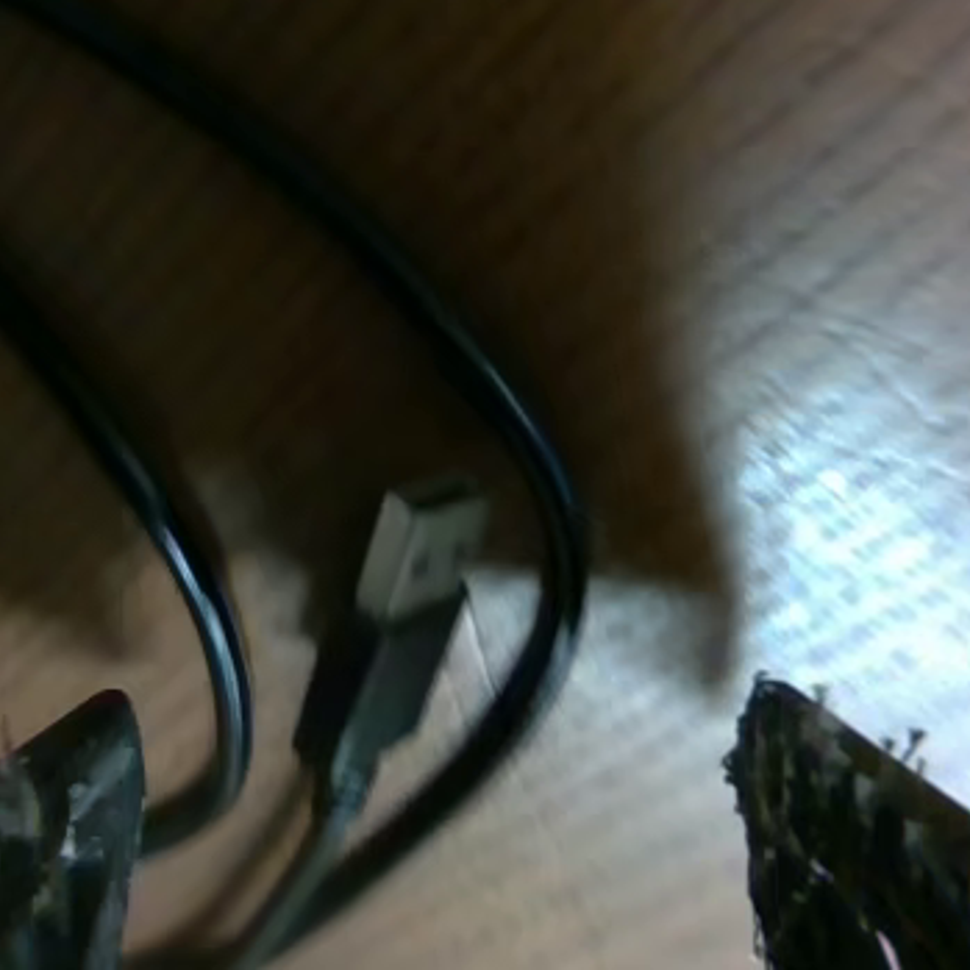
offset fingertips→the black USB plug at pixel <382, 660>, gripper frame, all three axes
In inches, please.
The displacement from the fingertips to the black USB plug at pixel <382, 660> in the end-effector frame is 0.2 inches left, 0.6 inches up and 0.2 inches forward.
